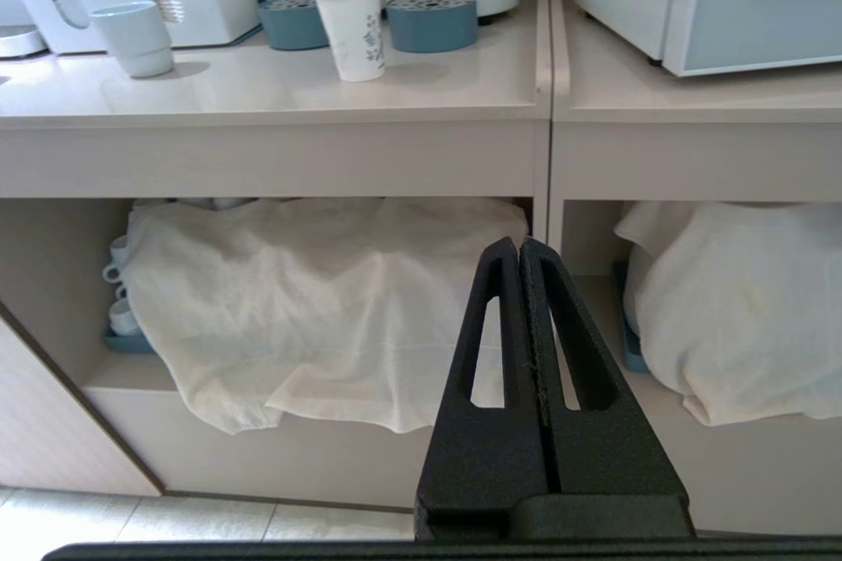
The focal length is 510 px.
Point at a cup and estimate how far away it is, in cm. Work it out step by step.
Location: (354, 38)
Edge pixels: (329, 41), (382, 38)
Apparent span = √((382 - 329)² + (41 - 38)²) = 53 px
Physical span ≈ 5.7 cm
Distance = focal length · physical span / apparent span = 510 · 5.7 / 53 = 54.8 cm
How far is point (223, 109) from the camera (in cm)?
53.2
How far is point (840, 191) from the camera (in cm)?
51.4
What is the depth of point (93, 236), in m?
0.92
